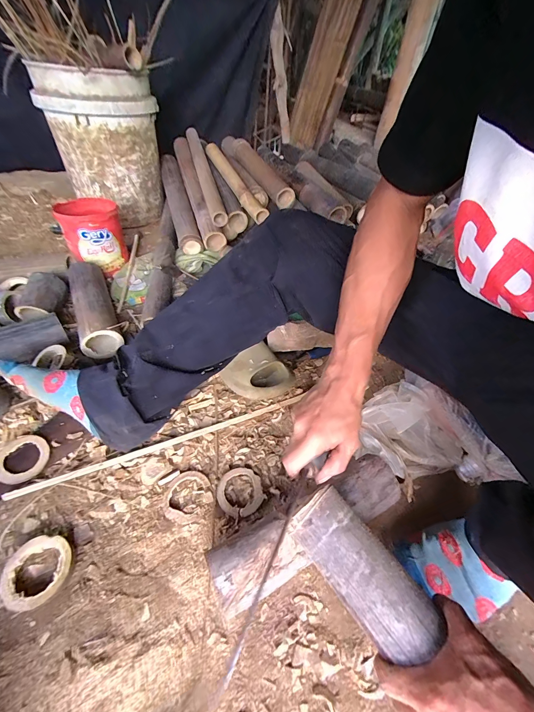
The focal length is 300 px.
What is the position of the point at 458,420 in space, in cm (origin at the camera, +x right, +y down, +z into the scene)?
(28.7, 9.7, 43.9)

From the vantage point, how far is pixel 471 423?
1.387ft

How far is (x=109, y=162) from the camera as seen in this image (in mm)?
806

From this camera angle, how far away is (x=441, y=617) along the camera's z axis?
275 millimetres

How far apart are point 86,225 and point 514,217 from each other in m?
0.772

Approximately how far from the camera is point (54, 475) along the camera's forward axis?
44.3cm

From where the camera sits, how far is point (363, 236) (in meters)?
0.346

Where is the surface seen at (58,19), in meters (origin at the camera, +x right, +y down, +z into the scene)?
(-0.375, -0.606, 0.541)

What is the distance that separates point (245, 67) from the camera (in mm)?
1124

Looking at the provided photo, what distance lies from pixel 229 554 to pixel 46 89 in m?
1.015

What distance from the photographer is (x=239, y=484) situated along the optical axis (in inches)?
17.70

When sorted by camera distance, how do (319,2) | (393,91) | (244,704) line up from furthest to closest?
(319,2) > (393,91) > (244,704)

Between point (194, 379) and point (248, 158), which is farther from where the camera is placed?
point (248, 158)

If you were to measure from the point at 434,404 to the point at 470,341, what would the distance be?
143mm

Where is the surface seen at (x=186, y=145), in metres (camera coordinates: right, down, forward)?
(-0.275, -0.716, 1.015)

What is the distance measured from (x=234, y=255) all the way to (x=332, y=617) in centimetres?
51.5

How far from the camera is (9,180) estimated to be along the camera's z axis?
96.4 centimetres

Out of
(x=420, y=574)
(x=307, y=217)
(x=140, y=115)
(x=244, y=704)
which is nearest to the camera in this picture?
(x=244, y=704)

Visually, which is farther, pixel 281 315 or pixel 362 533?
pixel 281 315

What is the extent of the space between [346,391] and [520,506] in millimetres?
221

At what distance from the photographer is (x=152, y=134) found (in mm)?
866

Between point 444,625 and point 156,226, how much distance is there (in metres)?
1.078

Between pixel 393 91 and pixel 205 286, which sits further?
pixel 393 91
